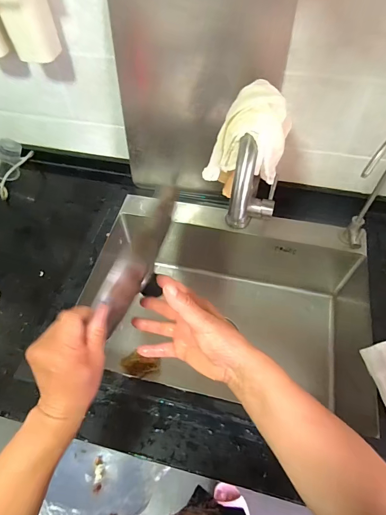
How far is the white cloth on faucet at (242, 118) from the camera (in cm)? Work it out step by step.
Endpoints: (259, 79), (217, 180)
Actual span ~ 15.1 cm
Apparent span = sqrt((259 - 217)**2 + (180 - 79)**2) = 109 px
Focal length ~ 330 px
Depth = focal length * actual span / apparent span = 330 * 15.1 / 109 = 45.7 cm
